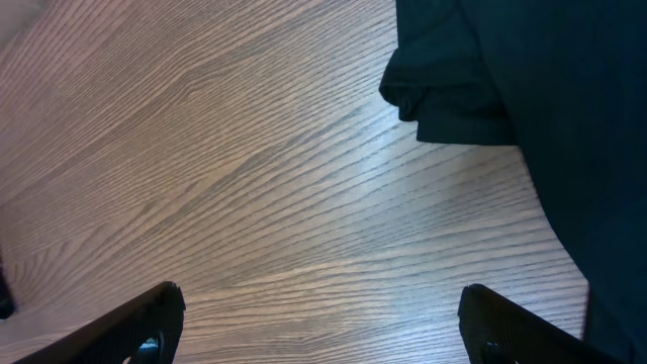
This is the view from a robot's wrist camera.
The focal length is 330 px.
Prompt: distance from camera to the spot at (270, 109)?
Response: 299 mm

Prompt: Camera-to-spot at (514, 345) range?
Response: 69 mm

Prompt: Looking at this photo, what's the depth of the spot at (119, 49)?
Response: 345 mm

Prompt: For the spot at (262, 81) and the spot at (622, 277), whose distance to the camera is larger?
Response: the spot at (262, 81)

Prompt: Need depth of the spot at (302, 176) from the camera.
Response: 302 mm

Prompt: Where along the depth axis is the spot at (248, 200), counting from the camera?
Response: 328 mm

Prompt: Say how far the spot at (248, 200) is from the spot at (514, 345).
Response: 283 mm

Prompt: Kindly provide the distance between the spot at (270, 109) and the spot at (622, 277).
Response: 291 mm

